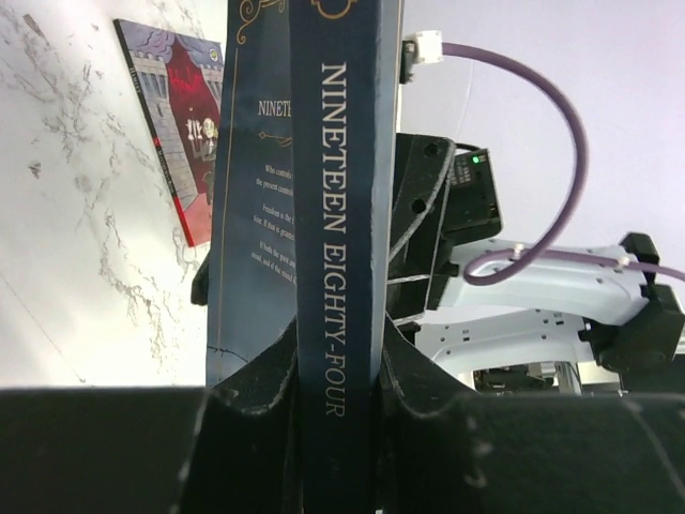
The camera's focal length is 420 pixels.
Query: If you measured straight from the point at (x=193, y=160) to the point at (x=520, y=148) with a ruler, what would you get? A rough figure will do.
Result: Roughly 53cm.
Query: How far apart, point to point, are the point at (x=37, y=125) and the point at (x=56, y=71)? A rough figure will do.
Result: Roughly 5cm.
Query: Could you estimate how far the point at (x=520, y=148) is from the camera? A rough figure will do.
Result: Roughly 69cm.
